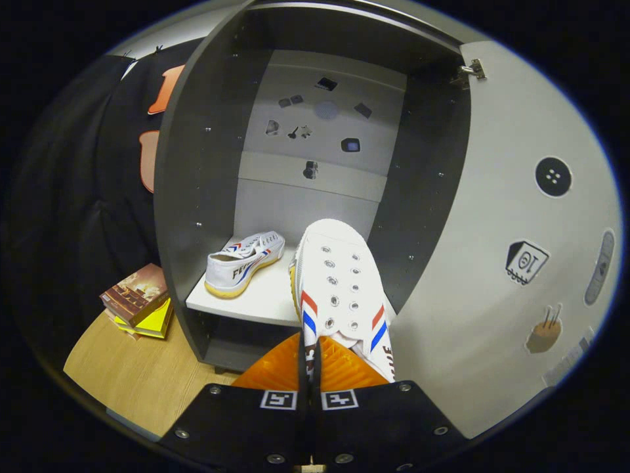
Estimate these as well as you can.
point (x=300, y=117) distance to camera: 425 mm.
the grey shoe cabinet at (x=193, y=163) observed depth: 234 mm.
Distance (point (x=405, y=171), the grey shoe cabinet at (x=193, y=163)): 379 mm.
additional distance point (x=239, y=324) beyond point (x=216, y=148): 144 mm.
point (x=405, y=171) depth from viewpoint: 393 mm.
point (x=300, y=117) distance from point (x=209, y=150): 260 mm.
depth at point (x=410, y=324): 257 mm.
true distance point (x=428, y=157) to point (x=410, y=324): 309 mm.
